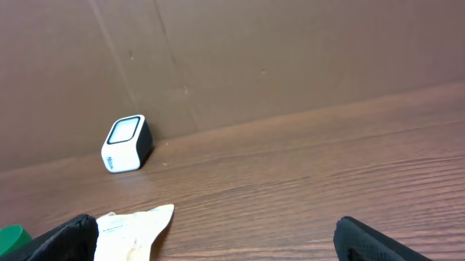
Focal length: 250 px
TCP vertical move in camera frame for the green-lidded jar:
down
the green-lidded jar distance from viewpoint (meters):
0.298
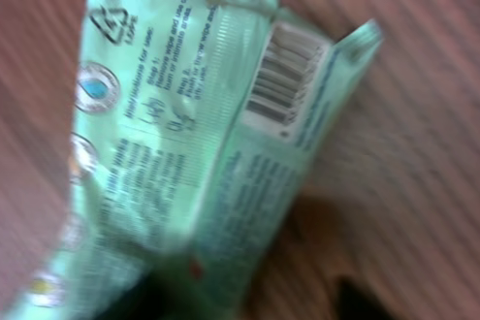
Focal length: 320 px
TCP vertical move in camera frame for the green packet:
up
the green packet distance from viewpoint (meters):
0.086
